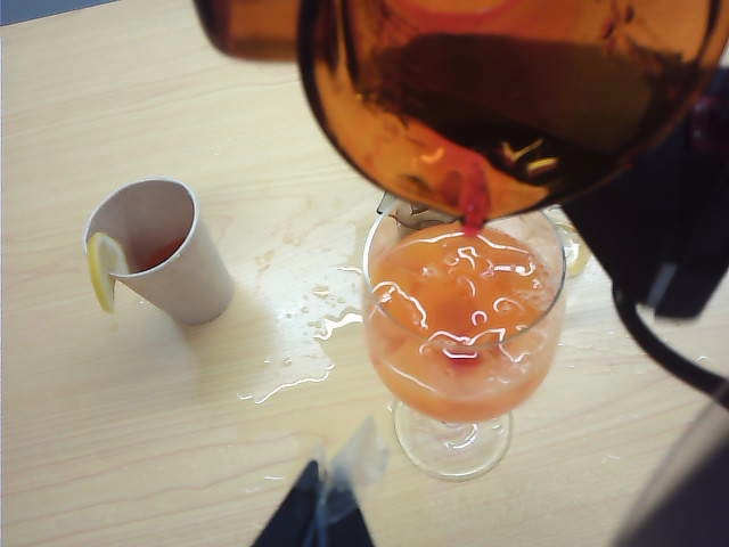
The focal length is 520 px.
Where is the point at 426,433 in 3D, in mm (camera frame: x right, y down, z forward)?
(34, 102, 333)

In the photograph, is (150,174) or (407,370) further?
(150,174)

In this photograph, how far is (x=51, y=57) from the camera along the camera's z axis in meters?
0.596

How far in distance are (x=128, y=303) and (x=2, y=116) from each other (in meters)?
0.310

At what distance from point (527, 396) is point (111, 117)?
1.675 feet

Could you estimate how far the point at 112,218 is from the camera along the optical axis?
1.142 feet

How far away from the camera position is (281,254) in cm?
41.9

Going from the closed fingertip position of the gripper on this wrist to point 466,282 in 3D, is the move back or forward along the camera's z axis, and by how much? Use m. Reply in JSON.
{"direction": "forward", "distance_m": 0.104}

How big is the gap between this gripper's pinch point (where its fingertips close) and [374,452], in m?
0.250

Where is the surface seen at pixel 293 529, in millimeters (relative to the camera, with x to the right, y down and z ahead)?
(-12, 38, 78)

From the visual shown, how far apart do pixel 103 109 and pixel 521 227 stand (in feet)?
1.633

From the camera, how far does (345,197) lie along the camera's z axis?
0.442 metres

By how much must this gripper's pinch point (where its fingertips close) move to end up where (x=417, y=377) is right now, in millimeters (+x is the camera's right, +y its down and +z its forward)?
(24, -2, 87)

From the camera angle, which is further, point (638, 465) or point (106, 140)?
point (106, 140)

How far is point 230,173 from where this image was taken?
0.471 m

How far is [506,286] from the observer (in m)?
0.195

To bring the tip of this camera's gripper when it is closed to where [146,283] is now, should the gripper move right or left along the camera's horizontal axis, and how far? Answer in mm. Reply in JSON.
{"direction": "left", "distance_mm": 132}

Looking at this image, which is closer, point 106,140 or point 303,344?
point 303,344

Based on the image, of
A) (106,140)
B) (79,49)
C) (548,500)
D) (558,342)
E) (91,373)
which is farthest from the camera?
(79,49)

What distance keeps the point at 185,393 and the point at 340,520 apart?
1.040 feet

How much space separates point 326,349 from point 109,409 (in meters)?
0.158

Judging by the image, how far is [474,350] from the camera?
175mm

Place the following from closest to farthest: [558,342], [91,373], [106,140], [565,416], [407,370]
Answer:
[407,370] → [565,416] → [558,342] → [91,373] → [106,140]

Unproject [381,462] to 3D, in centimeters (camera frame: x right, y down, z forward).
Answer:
(0.4, 11.9, 32.9)

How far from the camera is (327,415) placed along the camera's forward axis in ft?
1.143

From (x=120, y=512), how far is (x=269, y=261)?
0.199 meters

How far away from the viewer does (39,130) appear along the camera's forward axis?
0.532 metres
